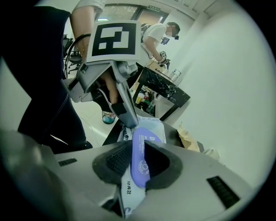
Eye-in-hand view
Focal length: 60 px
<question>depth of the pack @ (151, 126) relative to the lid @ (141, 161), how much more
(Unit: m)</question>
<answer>I'd say 0.055 meters.</answer>
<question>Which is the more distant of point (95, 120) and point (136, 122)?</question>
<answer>Point (95, 120) is farther.</answer>
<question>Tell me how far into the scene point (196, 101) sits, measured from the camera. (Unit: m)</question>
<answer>Close to 0.457 meters.</answer>
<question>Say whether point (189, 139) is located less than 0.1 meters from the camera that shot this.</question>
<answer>no</answer>
